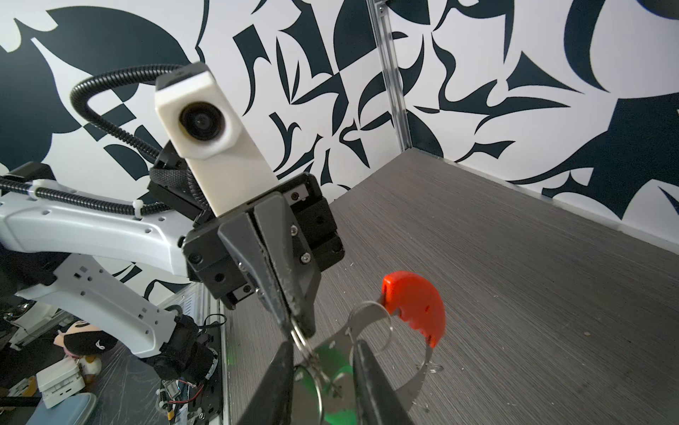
How much distance lies between the spot at pixel <193, 356> and the spot at pixel <58, 273>, point to point, in millimeters?
~264 millimeters

Not the pixel distance, the real one: how far is the spot at pixel <574, 35> from the spot at pixel <89, 217>, in millimeters?
~664 millimeters

Pick the nearer of the spot at pixel <58, 273> and the spot at pixel <272, 31>.
the spot at pixel <58, 273>

The spot at pixel <89, 217> or the spot at pixel <362, 359>, farther from camera?
the spot at pixel <89, 217>

When you look at this picture and think about how far things are from the camera, which would you say is nearer, the spot at pixel <574, 35> or the spot at pixel <188, 134>?
the spot at pixel <188, 134>

What's the camera's distance to the spot at pixel <193, 356>, in millimeters?
~465 millimeters

What is the direct line distance between the spot at pixel <272, 31> and the spot at pixel <188, 134>, in millimeters?
~582 millimeters

